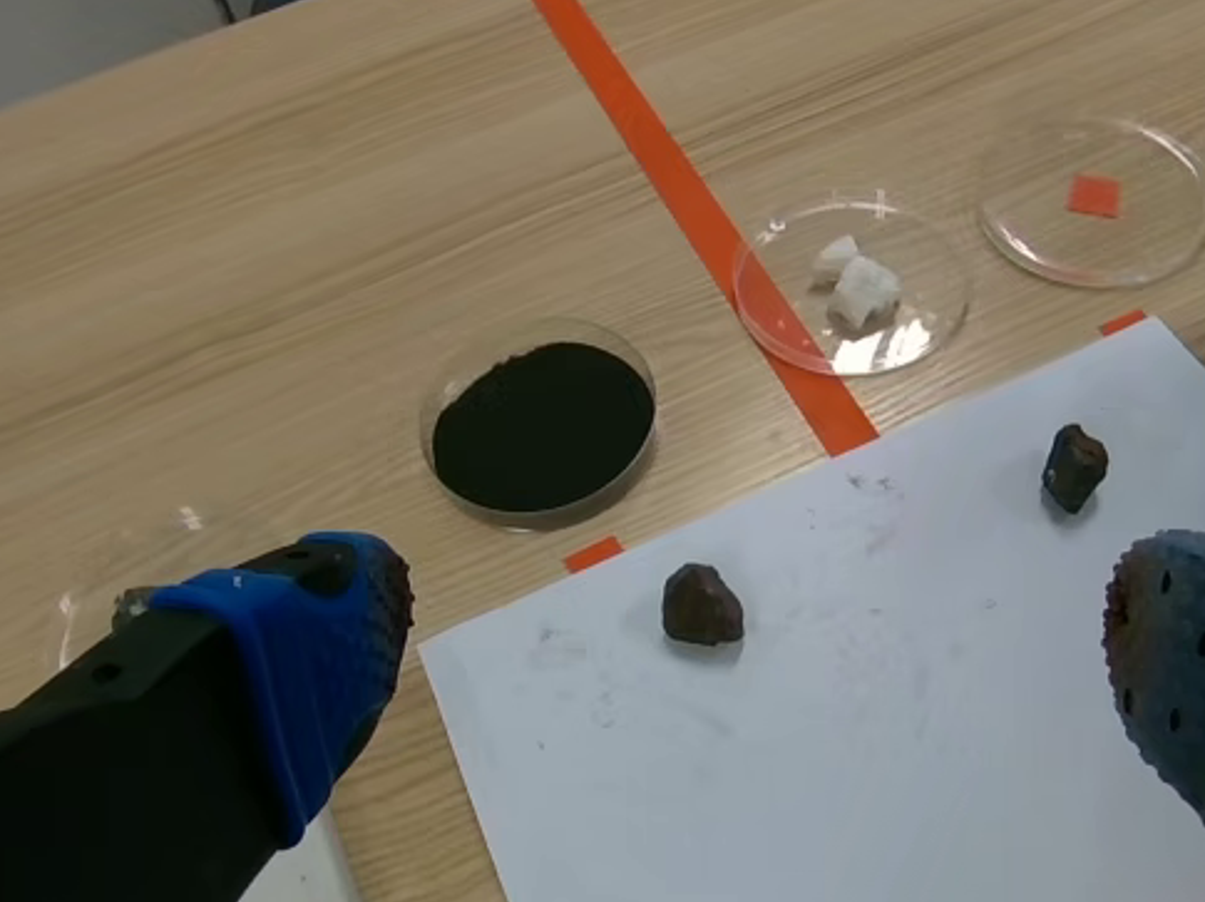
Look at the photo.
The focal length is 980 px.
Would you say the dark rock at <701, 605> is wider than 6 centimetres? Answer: No
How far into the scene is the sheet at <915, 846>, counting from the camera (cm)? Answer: 29.0 centimetres
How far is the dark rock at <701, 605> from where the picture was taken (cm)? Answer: 31.3 centimetres
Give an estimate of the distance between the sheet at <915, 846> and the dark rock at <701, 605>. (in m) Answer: 0.098 metres
